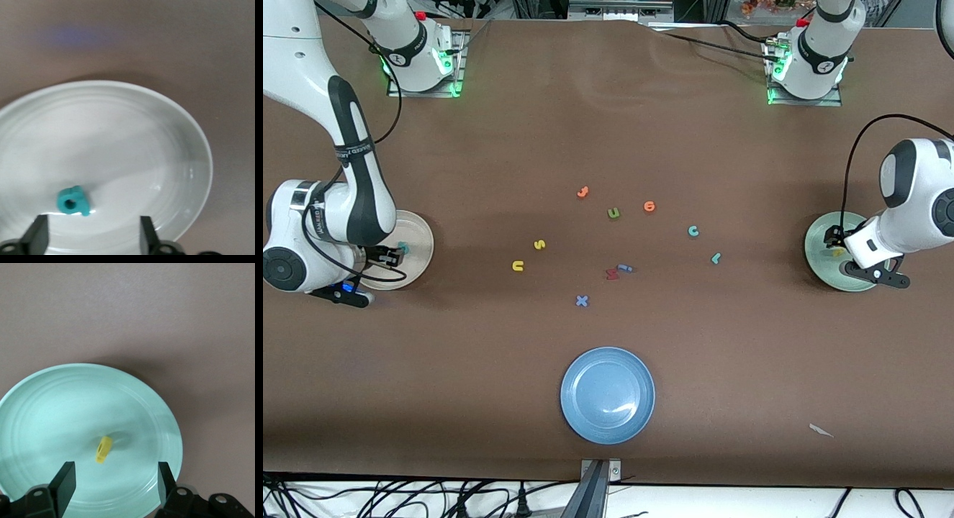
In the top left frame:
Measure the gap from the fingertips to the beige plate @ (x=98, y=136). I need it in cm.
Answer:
about 6.6 cm
